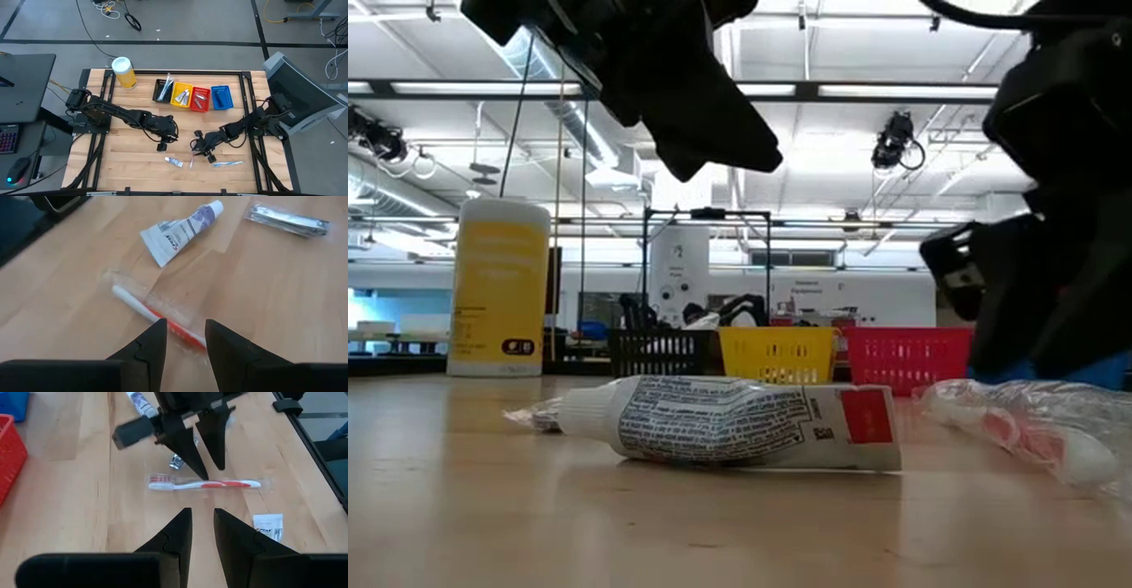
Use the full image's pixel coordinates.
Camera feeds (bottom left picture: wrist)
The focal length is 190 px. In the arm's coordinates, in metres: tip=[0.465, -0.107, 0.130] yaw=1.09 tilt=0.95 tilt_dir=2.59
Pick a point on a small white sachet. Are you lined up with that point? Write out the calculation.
Small white sachet: pixel (268, 524)
Where the gripper would land if lowered vertically: (185, 564)
Gap right in the image ≈ 0.105 m
Gap up in the image ≈ 0.047 m
Image right, in the arm's axes = (cos(yaw), sin(yaw)) = (cos(1.09), sin(1.09)) = (0.462, 0.887)
Image up, in the arm's axes = (-sin(yaw), cos(yaw)) = (-0.887, 0.462)
Move = gap right * image right + gap up * image up = 0.105 * (0.462, 0.887) + 0.047 * (-0.887, 0.462) = (0.007, 0.115) m
Goal = tip + move = (0.465, -0.107) + (0.007, 0.115) = (0.472, 0.008) m
Length of the move = sqrt(0.007^2 + 0.115^2) = 0.115 m
Lined up (within 0.02 m)? 0.115 >= 0.02, so no
